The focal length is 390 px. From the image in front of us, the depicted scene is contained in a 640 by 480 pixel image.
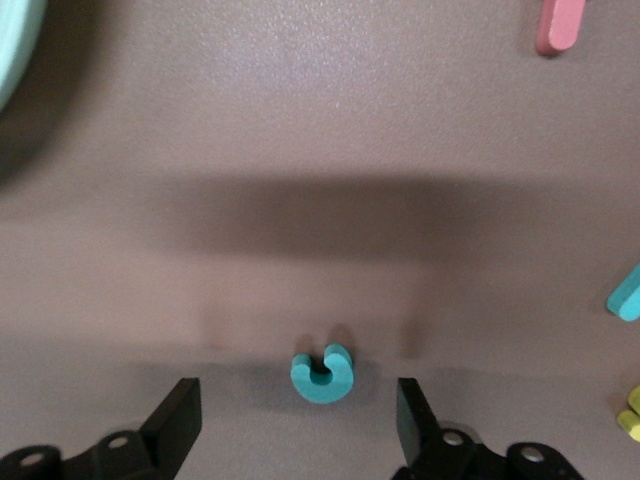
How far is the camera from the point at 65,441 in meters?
0.175

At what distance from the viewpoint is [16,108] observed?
129 millimetres

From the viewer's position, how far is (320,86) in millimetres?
127

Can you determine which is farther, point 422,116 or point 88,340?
point 88,340

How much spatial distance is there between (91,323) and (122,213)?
0.165 ft

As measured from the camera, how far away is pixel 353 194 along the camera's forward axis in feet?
0.450

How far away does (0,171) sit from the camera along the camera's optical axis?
0.137 metres

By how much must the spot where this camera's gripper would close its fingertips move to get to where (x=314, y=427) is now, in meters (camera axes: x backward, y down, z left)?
(-0.005, 0.018, -0.007)

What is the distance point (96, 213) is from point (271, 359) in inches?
3.43

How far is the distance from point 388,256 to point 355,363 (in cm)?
4.8

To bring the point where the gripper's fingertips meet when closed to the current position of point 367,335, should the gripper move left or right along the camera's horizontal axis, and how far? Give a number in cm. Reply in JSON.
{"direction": "right", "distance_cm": 2.8}

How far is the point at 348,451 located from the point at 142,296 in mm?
112

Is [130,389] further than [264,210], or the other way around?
[130,389]

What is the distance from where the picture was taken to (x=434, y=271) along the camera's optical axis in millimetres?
145

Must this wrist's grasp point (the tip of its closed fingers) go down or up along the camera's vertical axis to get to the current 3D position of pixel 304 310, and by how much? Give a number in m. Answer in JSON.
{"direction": "up", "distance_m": 0.036}

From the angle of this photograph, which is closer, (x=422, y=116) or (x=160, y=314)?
(x=422, y=116)

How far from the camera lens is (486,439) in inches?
6.63

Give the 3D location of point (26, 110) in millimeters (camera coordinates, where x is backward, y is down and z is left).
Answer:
(-129, -45, 100)

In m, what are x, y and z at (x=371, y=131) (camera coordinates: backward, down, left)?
(-0.130, -0.038, -0.016)

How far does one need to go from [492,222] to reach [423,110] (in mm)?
47

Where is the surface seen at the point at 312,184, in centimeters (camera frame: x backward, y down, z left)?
(-13.6, -2.1, 0.4)

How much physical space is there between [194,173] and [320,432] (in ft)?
0.397

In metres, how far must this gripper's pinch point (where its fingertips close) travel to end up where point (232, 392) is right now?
0.028

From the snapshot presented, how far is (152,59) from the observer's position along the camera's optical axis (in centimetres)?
12.5

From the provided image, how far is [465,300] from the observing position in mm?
148
